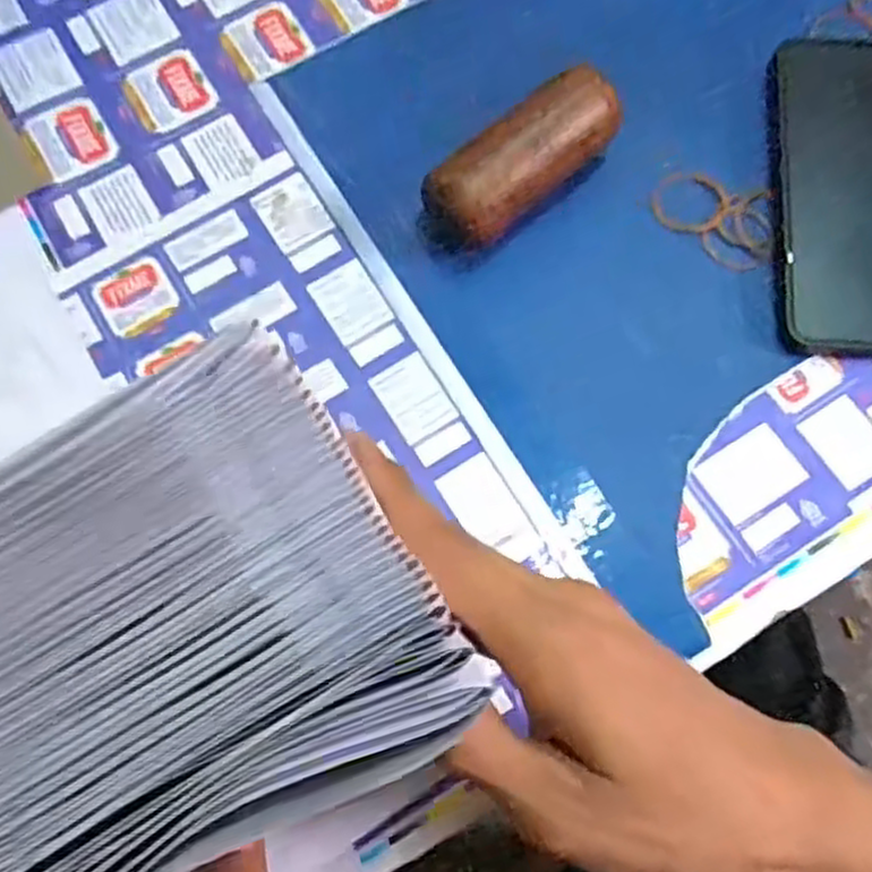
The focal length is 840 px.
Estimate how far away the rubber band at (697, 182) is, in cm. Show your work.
Endpoints: (650, 202), (730, 202)
True size ≈ 3.9 cm
Apparent size = 730 − 650 = 80 px
Depth = focal length × true size / apparent size = 840 × 3.9 / 80 = 41.0 cm
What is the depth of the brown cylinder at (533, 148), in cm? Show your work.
Endpoints: (427, 238), (610, 85)
True size ≈ 11.3 cm
Apparent size = √((610 − 427)² + (238 − 85)²) = 239 px
Depth = focal length × true size / apparent size = 840 × 11.3 / 239 = 39.7 cm
